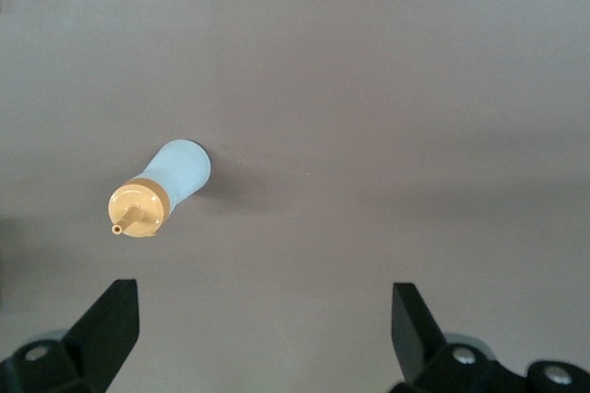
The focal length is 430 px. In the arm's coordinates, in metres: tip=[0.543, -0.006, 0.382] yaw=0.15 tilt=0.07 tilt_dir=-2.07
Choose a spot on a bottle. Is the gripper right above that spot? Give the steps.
Bottle: at (160, 188)
Going straight down, the gripper lands at: (298, 129)
Offset right in the picture: about -0.128 m
Offset up in the picture: about -0.034 m
Picture right, in the arm's axes = (cos(yaw), sin(yaw)) = (cos(0.15), sin(0.15)) = (0.989, 0.149)
Picture up, in the arm's axes = (-sin(yaw), cos(yaw)) = (-0.149, 0.989)
Move = offset right * picture right + offset up * picture up = -0.128 * (0.989, 0.149) + (-0.034) * (-0.149, 0.989) = (-0.122, -0.053) m
Goal = tip + move = (0.543, -0.006) + (-0.122, -0.053) = (0.421, -0.059) m
Length of the move = sqrt((-0.122)^2 + (-0.053)^2) = 0.133 m
Lined up (within 0.02 m)? 0.133 >= 0.02, so no
